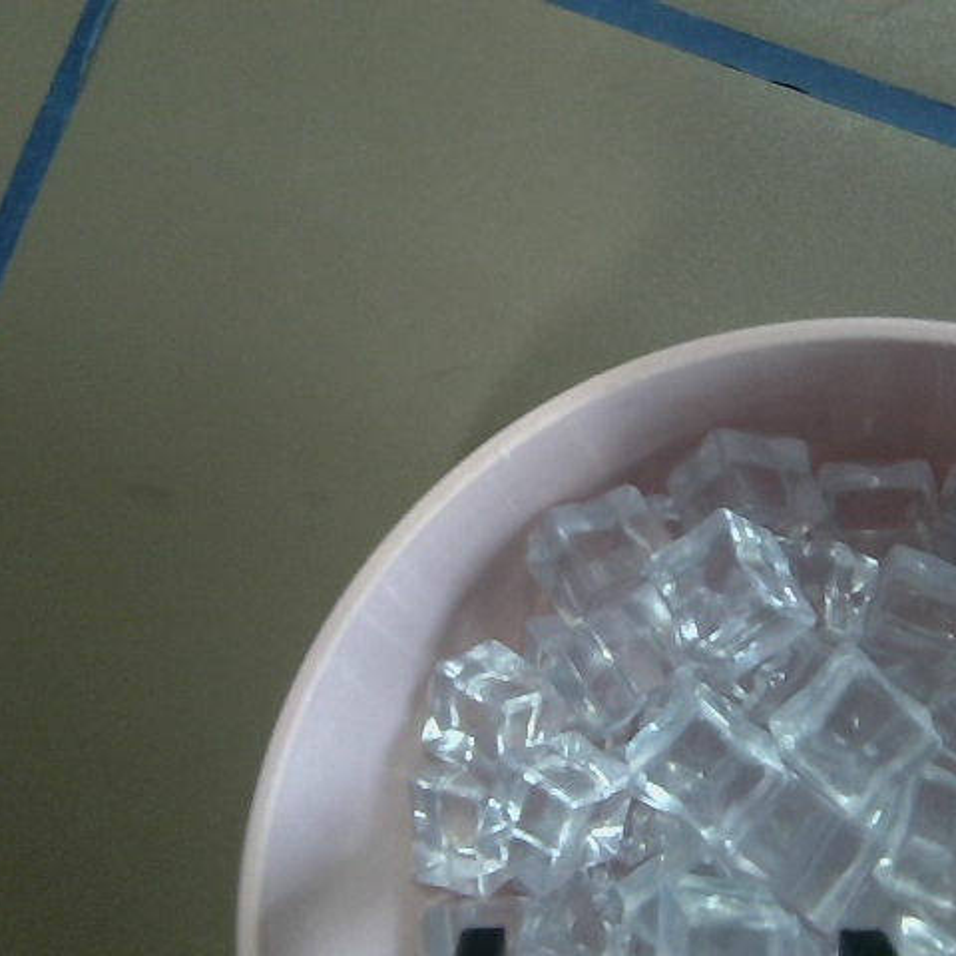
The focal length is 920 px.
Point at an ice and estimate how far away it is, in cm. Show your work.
Position in the image: (849, 731)
Endpoints: (806, 686), (899, 779)
Apparent span = √((899 − 806)² + (779 − 686)²) = 132 px
Real span ≈ 2.5 cm
Depth = focal length × real span ÷ apparent span = 920 × 2.5 ÷ 132 = 17.4 cm
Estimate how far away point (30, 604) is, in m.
0.260
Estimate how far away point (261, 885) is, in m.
0.152
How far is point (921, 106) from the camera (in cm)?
24.3
